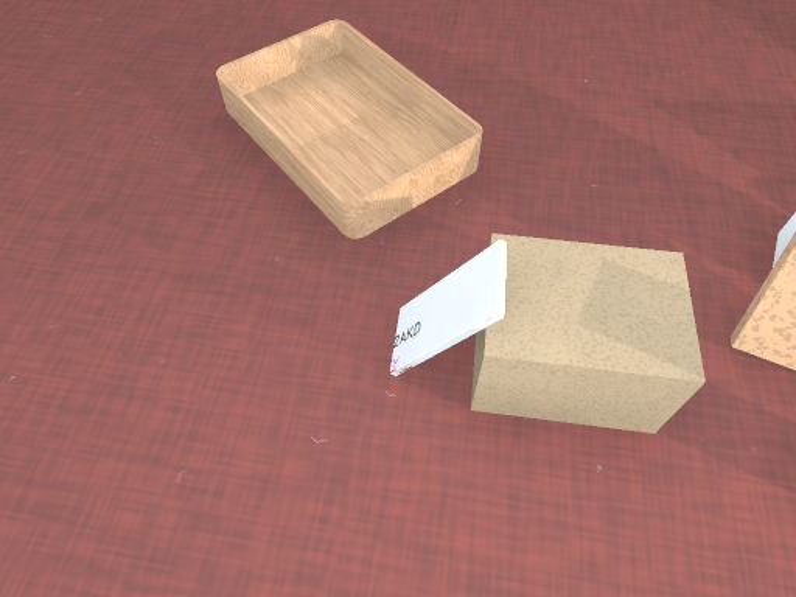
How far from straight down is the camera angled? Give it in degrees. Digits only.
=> 34
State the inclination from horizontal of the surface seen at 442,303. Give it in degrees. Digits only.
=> 56
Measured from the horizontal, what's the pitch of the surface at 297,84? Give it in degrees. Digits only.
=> 0
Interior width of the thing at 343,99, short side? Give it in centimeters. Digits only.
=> 11.0
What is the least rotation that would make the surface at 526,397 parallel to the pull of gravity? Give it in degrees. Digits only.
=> 0
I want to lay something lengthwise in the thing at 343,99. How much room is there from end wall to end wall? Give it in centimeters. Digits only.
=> 17.3
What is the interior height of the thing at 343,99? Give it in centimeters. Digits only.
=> 2.9
